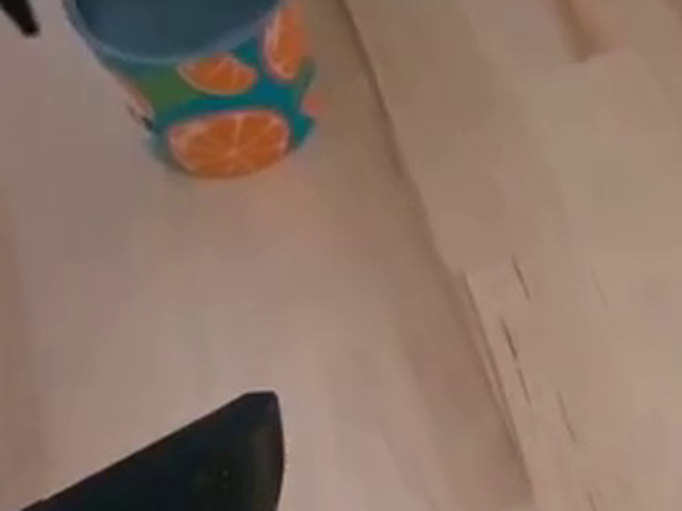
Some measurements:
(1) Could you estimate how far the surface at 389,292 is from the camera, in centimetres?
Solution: 26.5
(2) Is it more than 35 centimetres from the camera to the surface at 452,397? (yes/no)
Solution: no
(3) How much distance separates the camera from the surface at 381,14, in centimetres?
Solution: 31.6
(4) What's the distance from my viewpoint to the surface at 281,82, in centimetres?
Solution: 26.5
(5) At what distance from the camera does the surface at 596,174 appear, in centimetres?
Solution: 27.4
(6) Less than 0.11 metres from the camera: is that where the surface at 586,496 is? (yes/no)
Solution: no
